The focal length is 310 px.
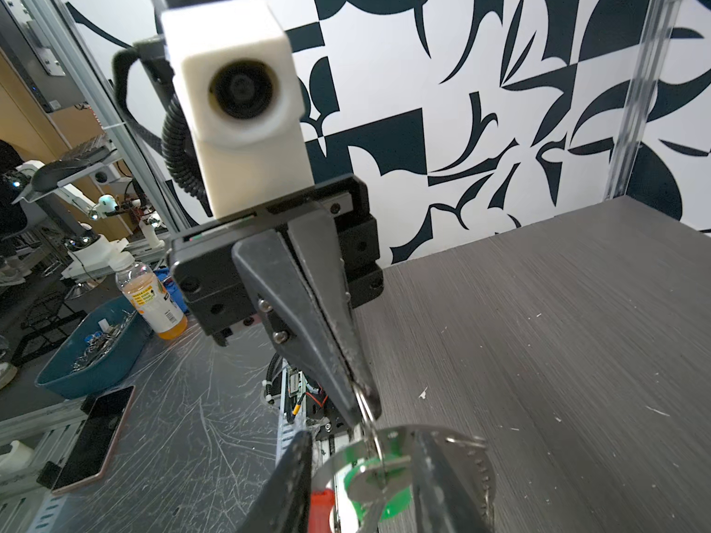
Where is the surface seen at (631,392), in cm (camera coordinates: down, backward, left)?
(15.8, -40.7, -37.1)

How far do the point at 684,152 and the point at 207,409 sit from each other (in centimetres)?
102.8

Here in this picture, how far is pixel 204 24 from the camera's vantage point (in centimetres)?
9.8

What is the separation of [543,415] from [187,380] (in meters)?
0.61

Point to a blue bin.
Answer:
(92,357)

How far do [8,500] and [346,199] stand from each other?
74.3 centimetres

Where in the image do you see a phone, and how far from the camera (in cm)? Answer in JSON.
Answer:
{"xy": [92, 438], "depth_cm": 54.7}

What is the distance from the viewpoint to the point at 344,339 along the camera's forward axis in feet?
0.37

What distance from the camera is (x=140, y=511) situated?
0.44 meters

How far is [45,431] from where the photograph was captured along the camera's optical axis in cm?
59.3

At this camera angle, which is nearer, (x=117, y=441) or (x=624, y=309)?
(x=624, y=309)

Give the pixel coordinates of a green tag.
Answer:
(397, 503)

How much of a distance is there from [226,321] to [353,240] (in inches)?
3.05

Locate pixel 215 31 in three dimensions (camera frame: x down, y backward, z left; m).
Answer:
(-0.068, -0.097, 0.043)

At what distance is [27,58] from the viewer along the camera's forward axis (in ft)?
1.63

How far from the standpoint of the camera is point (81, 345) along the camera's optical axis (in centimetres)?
71.2

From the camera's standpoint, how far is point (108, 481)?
48.8 cm

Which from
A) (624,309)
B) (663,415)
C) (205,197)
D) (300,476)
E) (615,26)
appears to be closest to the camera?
(300,476)

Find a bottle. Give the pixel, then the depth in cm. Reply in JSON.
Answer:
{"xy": [150, 299], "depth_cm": 65.6}

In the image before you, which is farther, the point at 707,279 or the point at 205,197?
the point at 707,279

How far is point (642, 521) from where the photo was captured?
31.4 cm
